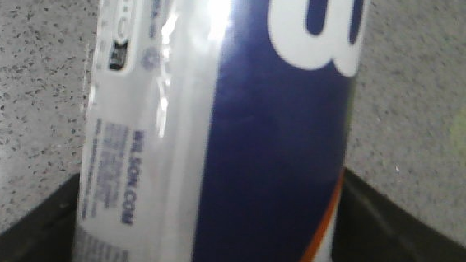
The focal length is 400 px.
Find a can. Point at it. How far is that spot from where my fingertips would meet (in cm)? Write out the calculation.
Where the fingertips would meet: at (210, 199), depth ≈ 11.7 cm
Can: at (234, 0), depth ≈ 7.0 cm
Ahead = object depth - fingertip depth = 7.0 - 11.7 = -4.7 cm
Right of the fingertips ≈ 0.3 cm
Down from the fingertips ≈ -4.7 cm
Distance = sqrt(ahead^2 + right^2 + down^2) = sqrt((-4.7)^2 + 0.3^2 + (-4.7)^2) = 6.7 cm
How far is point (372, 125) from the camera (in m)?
0.281
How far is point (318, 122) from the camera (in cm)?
7.8
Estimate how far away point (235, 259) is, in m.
0.073
